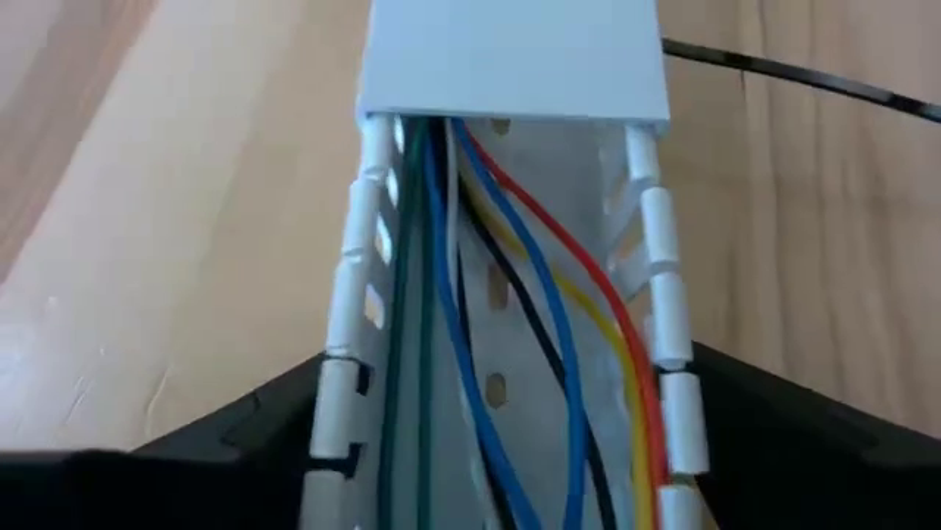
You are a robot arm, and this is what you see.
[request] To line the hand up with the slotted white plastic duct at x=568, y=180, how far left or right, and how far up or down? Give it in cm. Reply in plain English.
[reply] It needs 1.6 cm right and 3.4 cm up.
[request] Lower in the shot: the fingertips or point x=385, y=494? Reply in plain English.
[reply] In the shot, point x=385, y=494 appears lower than the fingertips.
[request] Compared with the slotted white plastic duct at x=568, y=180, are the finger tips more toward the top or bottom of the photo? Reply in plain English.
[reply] The finger tips are nearer the bottom of the photo than the slotted white plastic duct at x=568, y=180.
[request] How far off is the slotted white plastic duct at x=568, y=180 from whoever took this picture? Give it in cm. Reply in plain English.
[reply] The camera is 13.1 cm from the slotted white plastic duct at x=568, y=180.
